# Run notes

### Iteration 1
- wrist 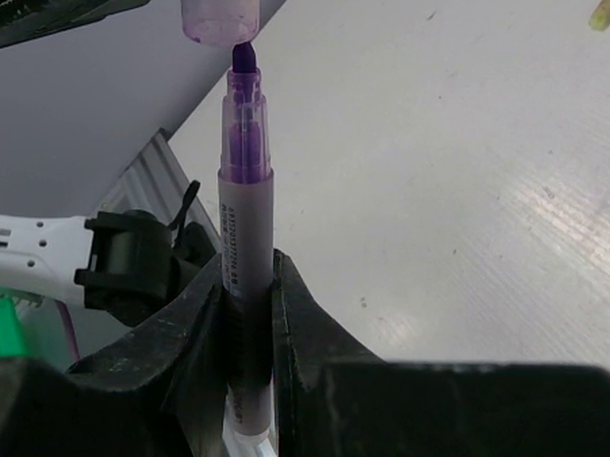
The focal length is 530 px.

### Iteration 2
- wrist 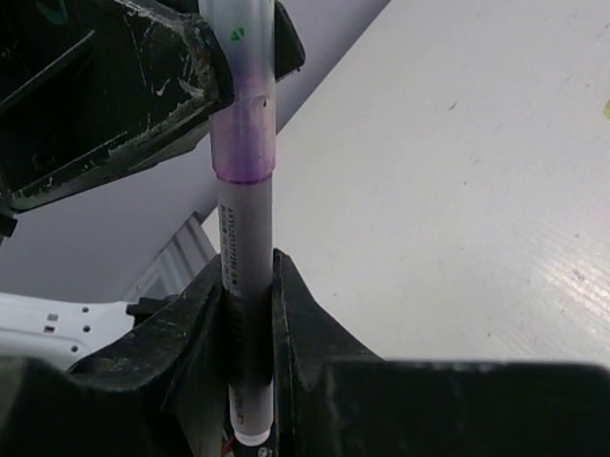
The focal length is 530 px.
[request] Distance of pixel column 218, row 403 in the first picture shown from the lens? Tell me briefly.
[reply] The depth is 4 inches.
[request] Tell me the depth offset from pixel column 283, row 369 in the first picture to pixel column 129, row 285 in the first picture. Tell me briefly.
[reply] About 13 inches further away.
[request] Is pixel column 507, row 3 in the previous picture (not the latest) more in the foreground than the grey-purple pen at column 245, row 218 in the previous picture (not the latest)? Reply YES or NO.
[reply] NO
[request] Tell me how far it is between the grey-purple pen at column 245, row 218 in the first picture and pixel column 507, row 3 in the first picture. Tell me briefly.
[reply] Around 18 inches.
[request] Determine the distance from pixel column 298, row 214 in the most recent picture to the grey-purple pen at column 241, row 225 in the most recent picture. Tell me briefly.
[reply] About 21 inches, straight-line.
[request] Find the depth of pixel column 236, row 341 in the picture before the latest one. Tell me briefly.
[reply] Maybe 5 inches.
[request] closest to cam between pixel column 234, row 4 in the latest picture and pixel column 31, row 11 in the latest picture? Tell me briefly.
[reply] Pixel column 234, row 4 in the latest picture is closer.
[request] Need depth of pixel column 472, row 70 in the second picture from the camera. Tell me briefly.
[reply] 22 inches.
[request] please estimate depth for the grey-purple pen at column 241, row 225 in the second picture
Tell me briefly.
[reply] 4 inches.
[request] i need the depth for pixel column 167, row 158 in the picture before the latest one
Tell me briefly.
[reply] Maybe 27 inches.
